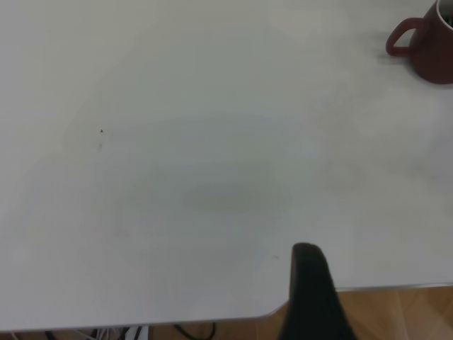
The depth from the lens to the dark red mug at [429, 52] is 52.1 centimetres.
